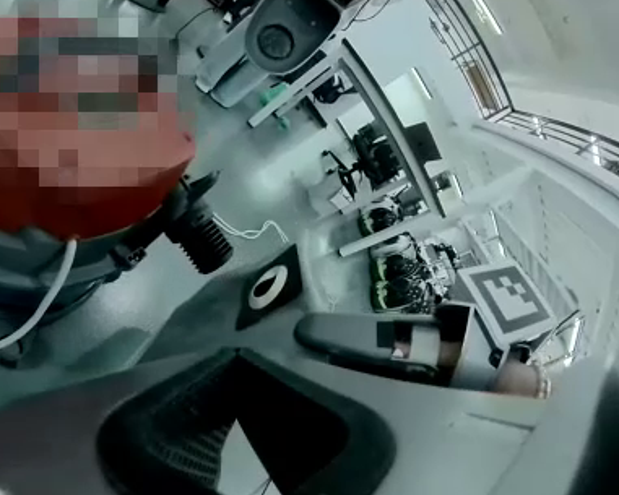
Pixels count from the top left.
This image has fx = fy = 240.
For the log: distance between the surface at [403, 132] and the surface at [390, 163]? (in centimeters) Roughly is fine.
Best guess: 139 cm.
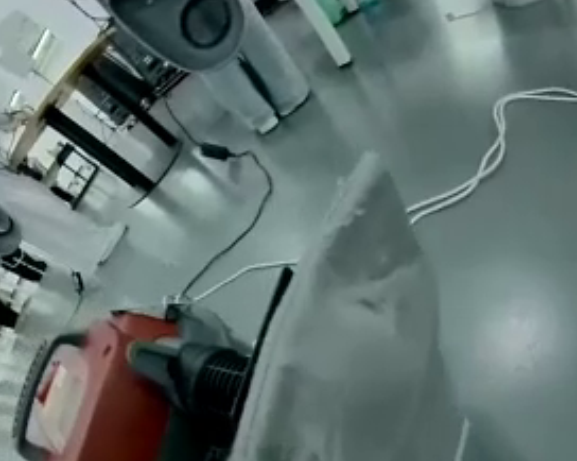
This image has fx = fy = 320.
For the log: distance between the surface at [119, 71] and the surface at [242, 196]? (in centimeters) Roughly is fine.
Best guess: 327 cm.
